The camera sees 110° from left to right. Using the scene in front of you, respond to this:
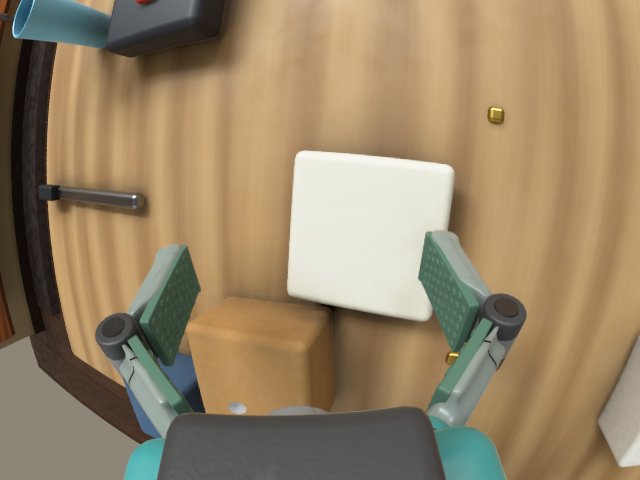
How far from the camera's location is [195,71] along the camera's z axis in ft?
0.682

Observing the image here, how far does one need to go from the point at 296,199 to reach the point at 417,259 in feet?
0.234

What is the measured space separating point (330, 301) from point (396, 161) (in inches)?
3.31

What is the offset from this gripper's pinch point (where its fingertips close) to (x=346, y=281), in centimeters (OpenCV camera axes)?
(2.0, 1.4, 4.2)

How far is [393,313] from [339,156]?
0.088 metres

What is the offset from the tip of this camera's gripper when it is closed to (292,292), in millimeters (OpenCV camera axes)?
(-11, 22, 54)

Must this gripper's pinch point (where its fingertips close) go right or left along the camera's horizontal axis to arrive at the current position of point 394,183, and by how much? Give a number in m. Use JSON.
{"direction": "right", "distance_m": 0.042}

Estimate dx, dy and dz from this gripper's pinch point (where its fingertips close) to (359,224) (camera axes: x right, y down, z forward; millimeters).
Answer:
(26, -17, 34)

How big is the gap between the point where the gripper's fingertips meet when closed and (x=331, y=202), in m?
0.047

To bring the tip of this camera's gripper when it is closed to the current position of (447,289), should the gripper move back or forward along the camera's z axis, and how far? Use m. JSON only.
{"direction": "back", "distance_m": 0.027}

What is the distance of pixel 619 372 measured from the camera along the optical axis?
155 mm

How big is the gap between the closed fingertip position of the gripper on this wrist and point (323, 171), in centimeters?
5.6

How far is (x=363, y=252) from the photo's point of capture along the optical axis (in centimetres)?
17.2

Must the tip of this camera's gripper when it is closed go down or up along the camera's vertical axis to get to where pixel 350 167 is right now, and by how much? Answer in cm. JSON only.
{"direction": "up", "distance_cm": 4.5}

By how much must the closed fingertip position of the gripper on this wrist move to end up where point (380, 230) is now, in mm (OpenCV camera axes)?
(36, -13, 31)

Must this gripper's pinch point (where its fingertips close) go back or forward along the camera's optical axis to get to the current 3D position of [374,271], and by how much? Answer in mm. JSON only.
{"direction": "forward", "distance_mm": 36}

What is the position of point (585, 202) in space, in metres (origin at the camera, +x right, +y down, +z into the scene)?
(0.154, -0.022, 0.149)

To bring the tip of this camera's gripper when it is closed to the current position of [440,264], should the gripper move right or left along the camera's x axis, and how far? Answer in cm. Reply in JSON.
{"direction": "right", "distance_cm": 4.9}

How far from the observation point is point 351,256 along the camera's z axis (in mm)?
174

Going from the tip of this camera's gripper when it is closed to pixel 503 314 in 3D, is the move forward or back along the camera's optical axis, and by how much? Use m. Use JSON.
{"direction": "back", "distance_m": 0.049}
